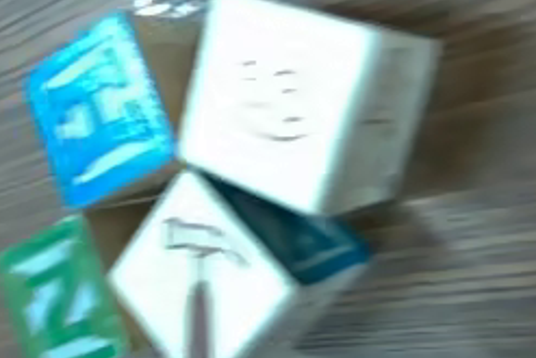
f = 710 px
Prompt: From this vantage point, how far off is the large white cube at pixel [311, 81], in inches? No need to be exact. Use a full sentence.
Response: The z-distance from the camera to the large white cube at pixel [311, 81] is 4in.

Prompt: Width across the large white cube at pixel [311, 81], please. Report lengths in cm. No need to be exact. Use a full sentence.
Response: The real width of the large white cube at pixel [311, 81] is roughly 4cm.

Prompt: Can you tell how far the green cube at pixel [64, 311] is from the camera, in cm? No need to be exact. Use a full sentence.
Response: Looking through the camera, the green cube at pixel [64, 311] is about 14cm away.

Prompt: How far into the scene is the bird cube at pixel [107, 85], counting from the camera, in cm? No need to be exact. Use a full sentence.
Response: The bird cube at pixel [107, 85] appears at a camera distance of 13cm.

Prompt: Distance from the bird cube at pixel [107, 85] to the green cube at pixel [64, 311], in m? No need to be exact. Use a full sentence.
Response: The real-world distance between the green cube at pixel [64, 311] and the bird cube at pixel [107, 85] is approximately 0.05m.

